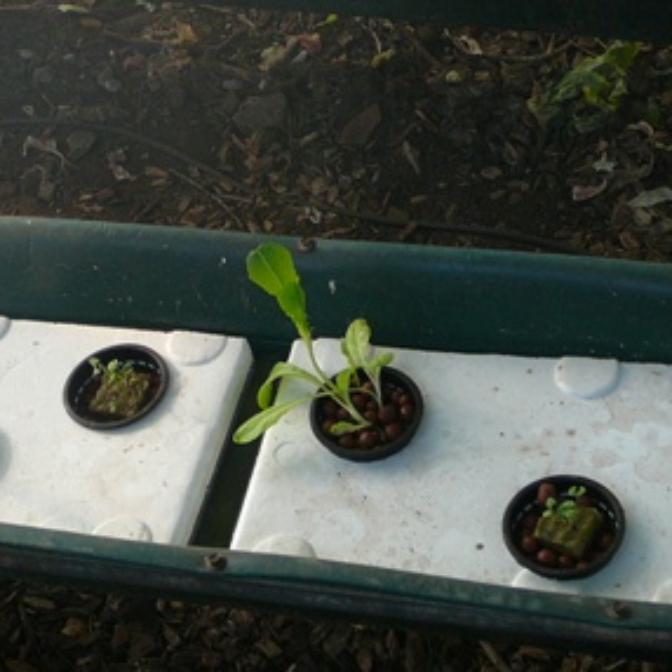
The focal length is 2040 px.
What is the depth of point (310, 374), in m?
1.29
